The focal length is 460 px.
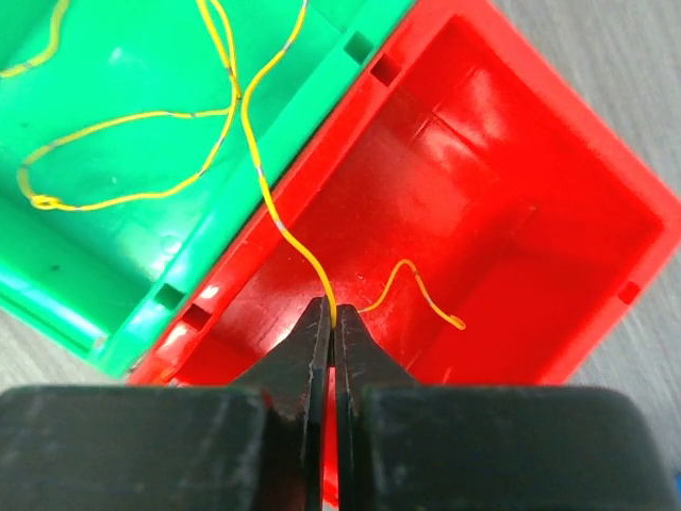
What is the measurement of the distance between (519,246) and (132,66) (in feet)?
0.631

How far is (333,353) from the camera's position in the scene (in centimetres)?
10.3

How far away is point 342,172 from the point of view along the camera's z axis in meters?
0.207

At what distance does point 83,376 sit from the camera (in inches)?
8.24

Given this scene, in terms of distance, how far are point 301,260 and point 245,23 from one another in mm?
103

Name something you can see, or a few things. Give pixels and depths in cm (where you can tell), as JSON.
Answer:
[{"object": "red bin", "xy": [569, 202], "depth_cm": 19.8}, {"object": "yellow cable", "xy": [255, 160]}]

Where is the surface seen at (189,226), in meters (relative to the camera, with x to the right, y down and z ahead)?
(-0.066, -0.013, 0.203)

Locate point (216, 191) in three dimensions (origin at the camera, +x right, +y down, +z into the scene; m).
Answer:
(-0.054, -0.028, 0.202)

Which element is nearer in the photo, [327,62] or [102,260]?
[327,62]

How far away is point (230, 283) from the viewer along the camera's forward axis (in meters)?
0.133

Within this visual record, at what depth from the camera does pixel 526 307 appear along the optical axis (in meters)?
0.194

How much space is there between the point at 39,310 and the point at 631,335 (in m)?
0.283

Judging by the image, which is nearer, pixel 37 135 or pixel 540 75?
pixel 540 75

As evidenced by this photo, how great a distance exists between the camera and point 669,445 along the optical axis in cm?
26.9

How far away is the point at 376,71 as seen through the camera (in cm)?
13.1

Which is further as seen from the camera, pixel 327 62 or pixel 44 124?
pixel 44 124

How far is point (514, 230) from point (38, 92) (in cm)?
22.0

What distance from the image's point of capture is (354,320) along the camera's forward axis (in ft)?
0.391
